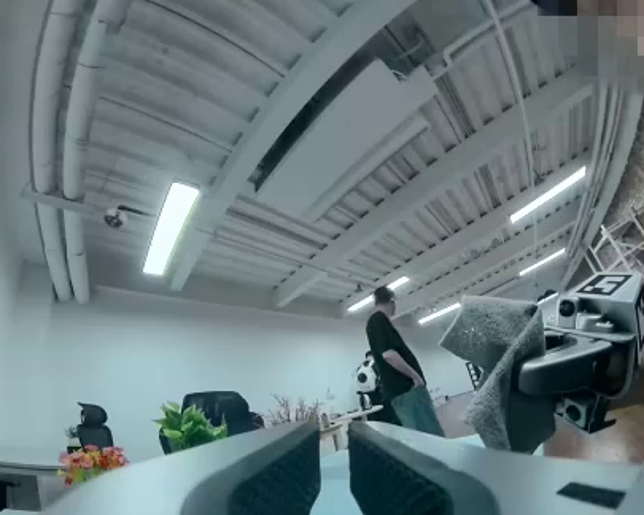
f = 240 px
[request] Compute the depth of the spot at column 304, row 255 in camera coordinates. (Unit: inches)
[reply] 161.6 inches
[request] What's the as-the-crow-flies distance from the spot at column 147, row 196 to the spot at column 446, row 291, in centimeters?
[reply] 598.8 centimeters
